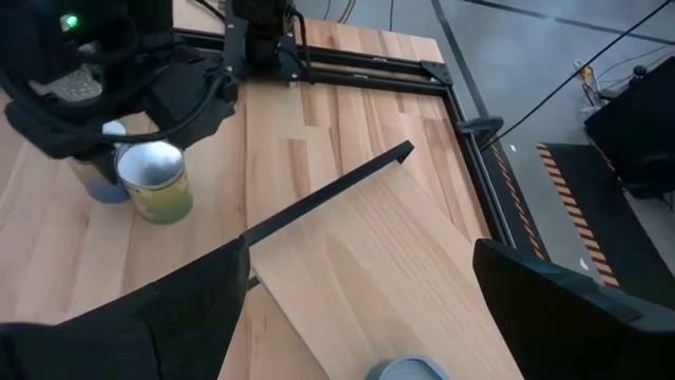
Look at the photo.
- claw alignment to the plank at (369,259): 2 cm right, 12 cm down
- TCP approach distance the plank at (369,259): 18 cm
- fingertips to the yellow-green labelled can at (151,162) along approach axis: 25 cm
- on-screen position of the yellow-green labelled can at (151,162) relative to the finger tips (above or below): above
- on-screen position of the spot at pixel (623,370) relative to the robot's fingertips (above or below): below
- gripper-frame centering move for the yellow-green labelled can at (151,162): 21 cm left, 4 cm down
